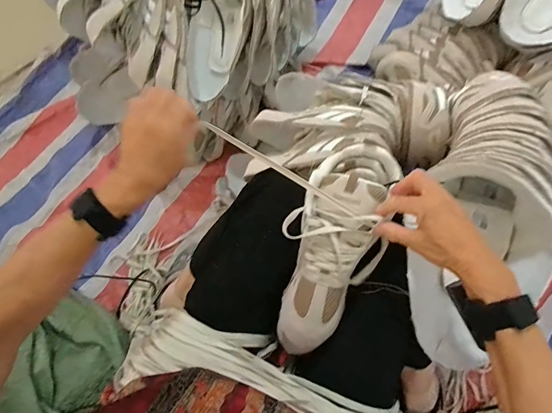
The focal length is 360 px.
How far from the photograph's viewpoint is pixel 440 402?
630 mm

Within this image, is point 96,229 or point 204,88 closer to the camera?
point 96,229

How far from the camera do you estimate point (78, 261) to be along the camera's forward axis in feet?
1.169

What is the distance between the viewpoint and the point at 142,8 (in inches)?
27.00

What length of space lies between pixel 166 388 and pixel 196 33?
68.3 cm

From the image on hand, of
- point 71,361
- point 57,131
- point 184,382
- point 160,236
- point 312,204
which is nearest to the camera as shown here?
point 184,382

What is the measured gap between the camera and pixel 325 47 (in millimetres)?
940

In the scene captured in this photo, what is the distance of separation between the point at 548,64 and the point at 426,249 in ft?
2.128

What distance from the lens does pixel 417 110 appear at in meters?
0.581

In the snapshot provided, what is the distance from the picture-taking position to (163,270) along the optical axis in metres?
0.778

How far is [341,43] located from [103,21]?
23.02 inches

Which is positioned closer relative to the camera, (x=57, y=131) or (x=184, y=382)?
(x=184, y=382)

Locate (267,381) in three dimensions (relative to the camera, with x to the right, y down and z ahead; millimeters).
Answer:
(-10, 203, 415)

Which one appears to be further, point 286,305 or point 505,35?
point 505,35

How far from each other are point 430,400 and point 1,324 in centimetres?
62.6

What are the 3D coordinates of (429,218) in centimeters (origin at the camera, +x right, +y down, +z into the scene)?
(15.1, 1.2, 35.0)

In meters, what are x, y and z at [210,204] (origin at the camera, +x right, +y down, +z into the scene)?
(-0.150, -0.004, 0.813)

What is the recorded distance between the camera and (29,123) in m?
0.893

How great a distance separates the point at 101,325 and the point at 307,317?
515 mm

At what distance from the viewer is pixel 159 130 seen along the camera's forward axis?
368 millimetres

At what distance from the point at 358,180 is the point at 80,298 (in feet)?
2.116

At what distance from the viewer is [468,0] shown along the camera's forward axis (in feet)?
2.611

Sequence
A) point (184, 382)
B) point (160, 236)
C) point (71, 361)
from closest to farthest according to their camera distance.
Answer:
1. point (184, 382)
2. point (71, 361)
3. point (160, 236)
